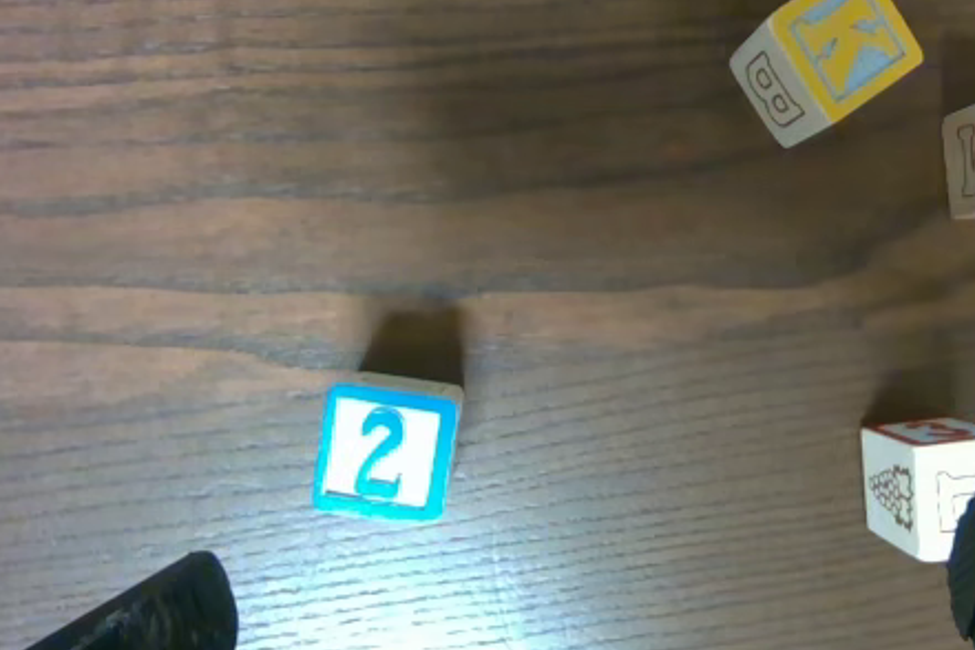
| end effector move to the yellow cube near x=832, y=51 (L/R, U/D, F/B) | 6.1 cm to the right, 6.3 cm up, 11.3 cm forward |
| the white cube near x=390, y=412 sideways distance from gripper | 4.3 cm to the left |
| the white cube near x=390, y=412 distance to camera | 16.3 cm |
